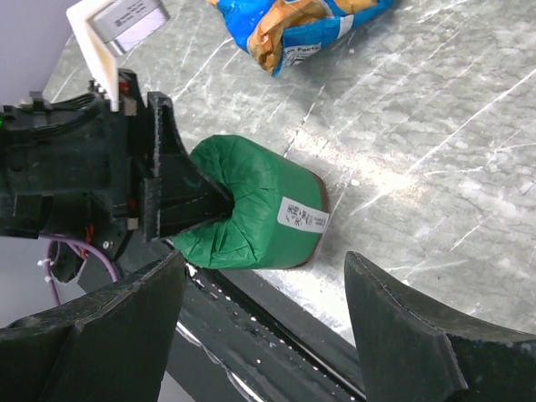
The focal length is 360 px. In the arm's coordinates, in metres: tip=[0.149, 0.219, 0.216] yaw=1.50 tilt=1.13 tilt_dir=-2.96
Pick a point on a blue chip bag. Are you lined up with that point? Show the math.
Blue chip bag: pixel (280, 32)
Spot straight below the gripper: (375, 274)
Error right in the image ~ -0.057 m
Error up in the image ~ 0.218 m
Image right, in the arm's axes = (cos(yaw), sin(yaw)) = (cos(1.50), sin(1.50)) = (0.071, 0.997)
Image up, in the arm's axes = (-sin(yaw), cos(yaw)) = (-0.997, 0.071)
Move = error right * image right + error up * image up = -0.057 * (0.071, 0.997) + 0.218 * (-0.997, 0.071) = (-0.221, -0.041) m
Goal = tip + move = (0.149, 0.219) + (-0.221, -0.041) = (-0.072, 0.178) m
Length of the move = sqrt((-0.221)**2 + (-0.041)**2) = 0.225 m
Lined up (within 0.02 m)? 0.225 >= 0.02, so no
